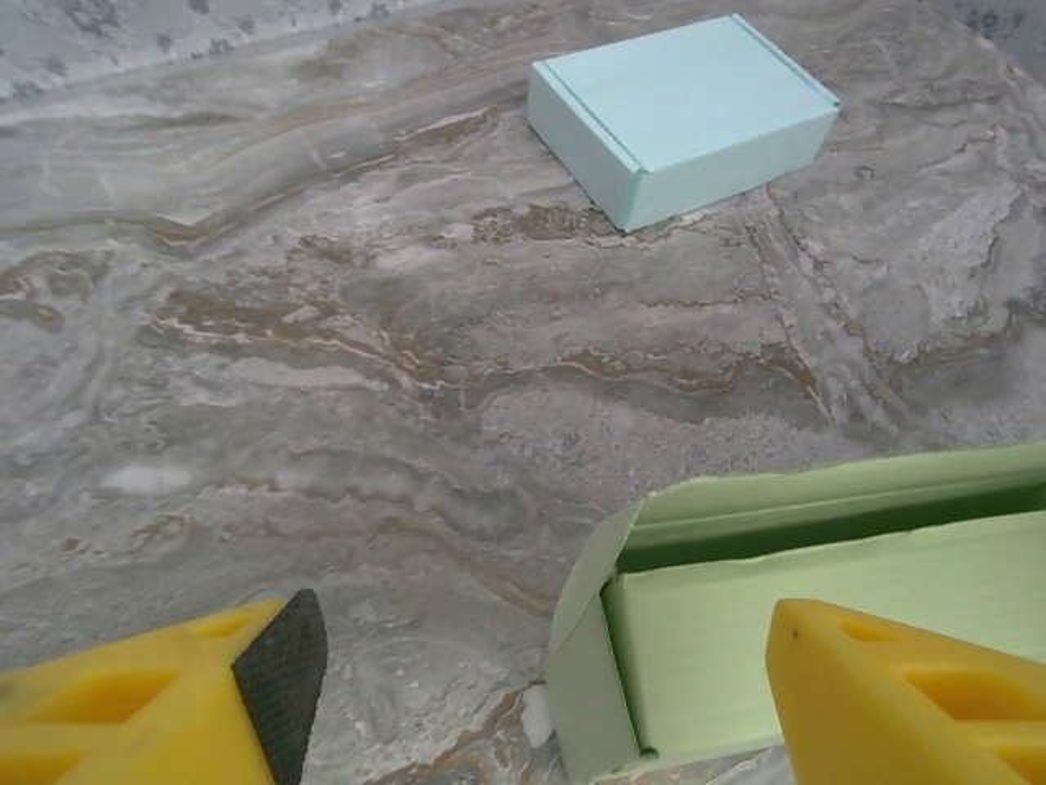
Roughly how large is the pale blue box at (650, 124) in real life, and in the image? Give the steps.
Physical size ≈ 16.1 cm
Edge pixels: (556, 156), (805, 73)
Size in the image = √((805 - 556)² + (156 - 73)²) = 262 px
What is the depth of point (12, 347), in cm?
27.8
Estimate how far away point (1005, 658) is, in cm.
7.0
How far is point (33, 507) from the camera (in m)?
0.244
